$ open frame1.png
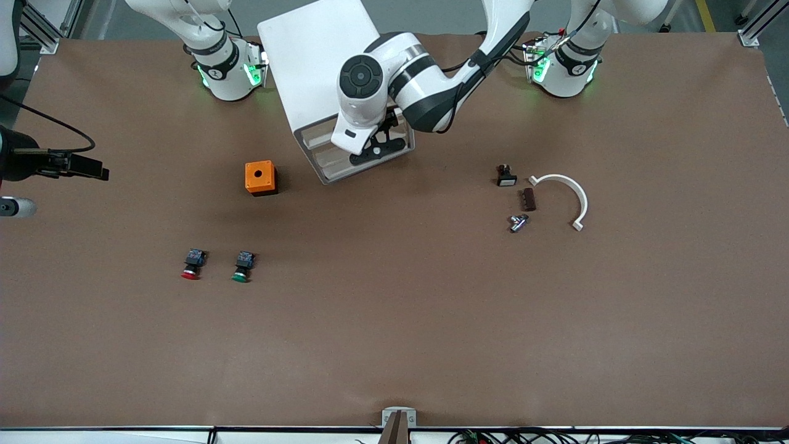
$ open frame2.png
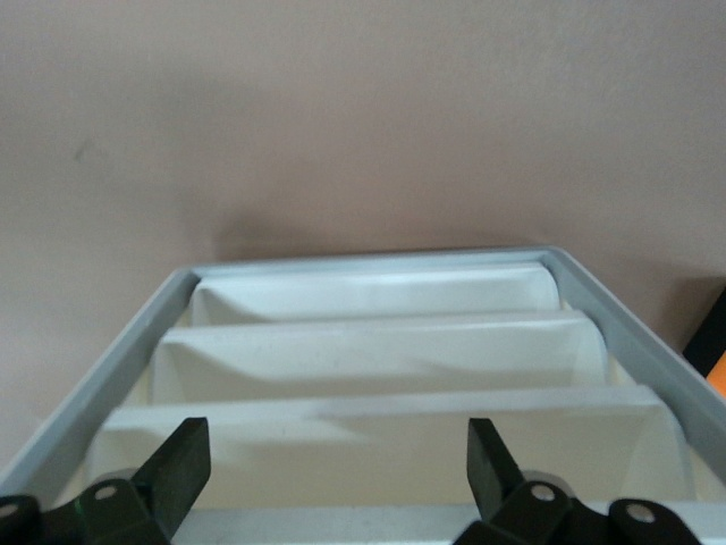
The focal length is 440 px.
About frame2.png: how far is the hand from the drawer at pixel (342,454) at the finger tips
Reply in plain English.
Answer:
The Euclidean distance from the gripper fingertips to the drawer at pixel (342,454) is 1.6 in.
